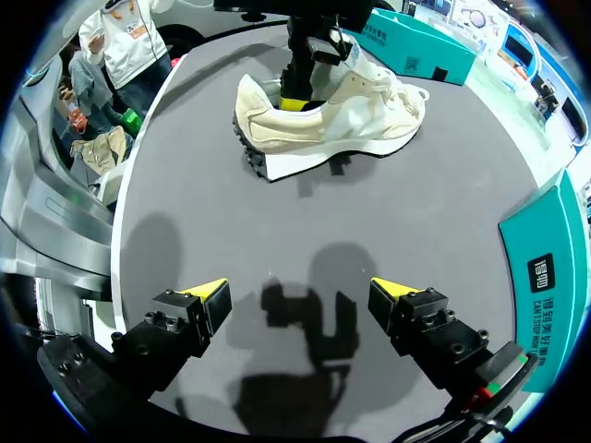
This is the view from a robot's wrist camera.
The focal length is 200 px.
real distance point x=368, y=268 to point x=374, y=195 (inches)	3.5
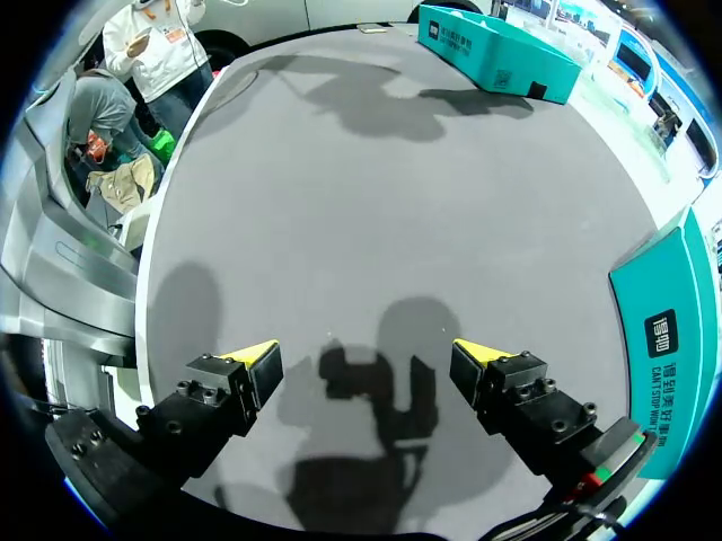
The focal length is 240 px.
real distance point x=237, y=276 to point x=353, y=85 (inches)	15.1
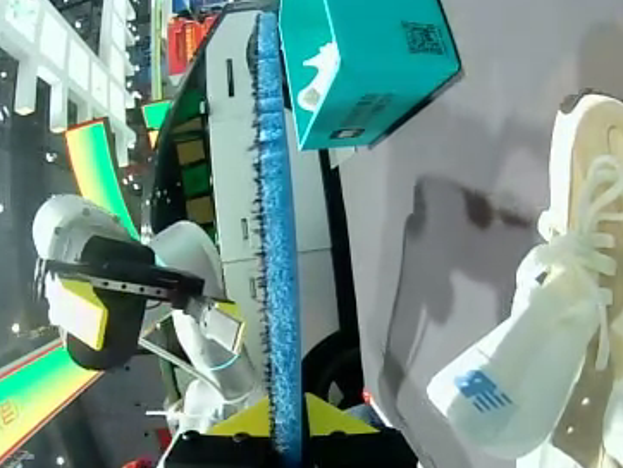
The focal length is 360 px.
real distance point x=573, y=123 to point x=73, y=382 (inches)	271.0
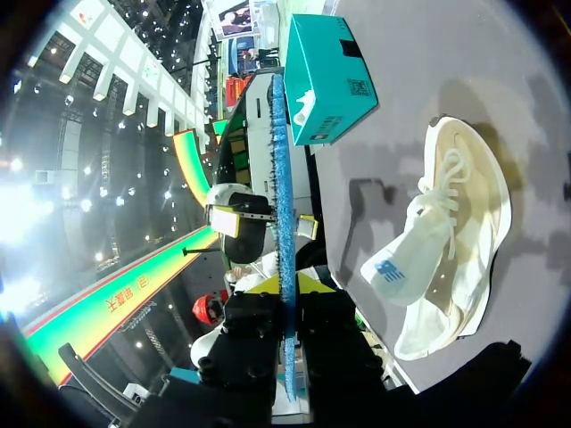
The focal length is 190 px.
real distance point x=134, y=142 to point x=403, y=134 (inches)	252.9
